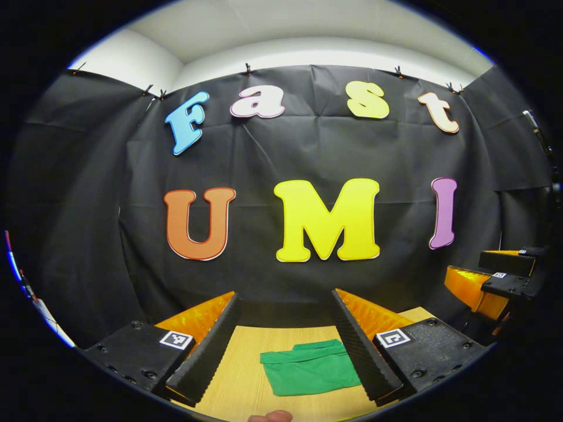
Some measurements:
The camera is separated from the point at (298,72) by 24.5 in.
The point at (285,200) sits 24.0 in from the camera.
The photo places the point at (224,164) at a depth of 26.0 in.
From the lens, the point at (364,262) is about 23.1 in away.
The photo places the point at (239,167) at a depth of 25.5 in.
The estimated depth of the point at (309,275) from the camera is 23.4 in.
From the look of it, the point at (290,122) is 24.5 in from the camera.
